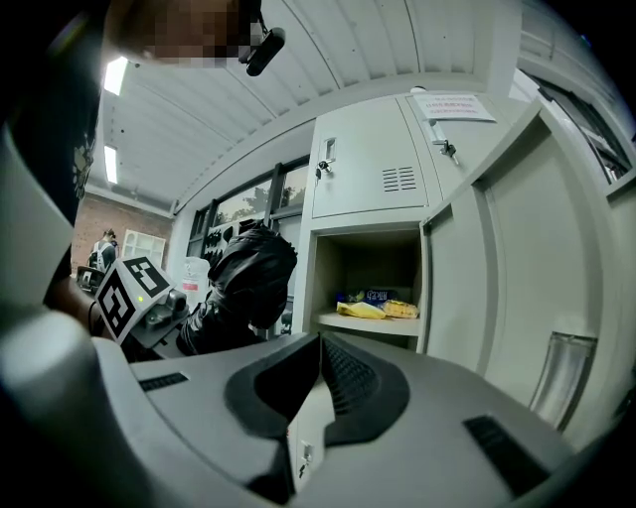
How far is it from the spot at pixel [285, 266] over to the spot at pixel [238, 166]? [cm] 216.1 cm
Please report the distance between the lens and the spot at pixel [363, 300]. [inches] 18.2 in
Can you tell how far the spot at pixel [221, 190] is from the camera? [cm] 215.8 cm
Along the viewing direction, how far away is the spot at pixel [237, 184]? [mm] 2017 mm
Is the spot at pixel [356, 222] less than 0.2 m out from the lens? no
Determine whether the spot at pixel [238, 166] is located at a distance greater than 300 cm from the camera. no
